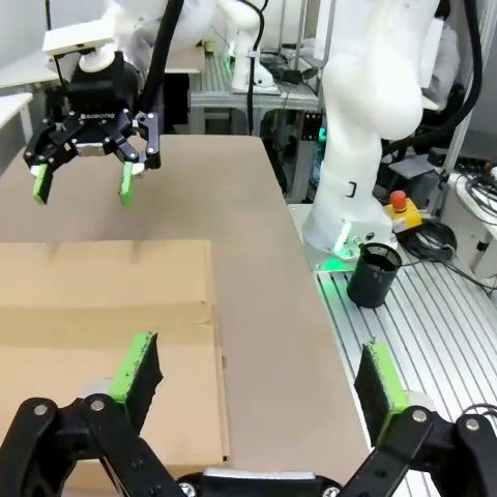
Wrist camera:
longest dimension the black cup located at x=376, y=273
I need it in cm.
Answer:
12.5 centimetres
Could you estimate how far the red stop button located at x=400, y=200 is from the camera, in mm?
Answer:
798 millimetres
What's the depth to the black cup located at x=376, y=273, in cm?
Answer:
64.3 centimetres
